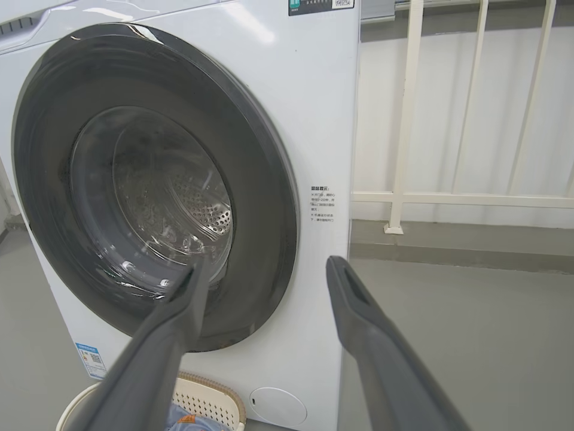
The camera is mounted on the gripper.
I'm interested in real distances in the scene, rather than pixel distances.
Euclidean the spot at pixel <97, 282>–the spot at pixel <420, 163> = 1117mm
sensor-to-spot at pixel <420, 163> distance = 1158mm
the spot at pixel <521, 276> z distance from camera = 1047mm
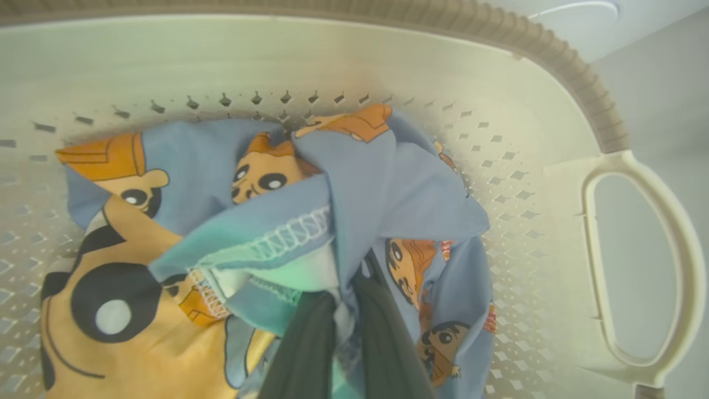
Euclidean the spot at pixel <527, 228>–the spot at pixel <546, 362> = 79mm
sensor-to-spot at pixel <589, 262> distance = 130mm
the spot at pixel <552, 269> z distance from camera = 145mm
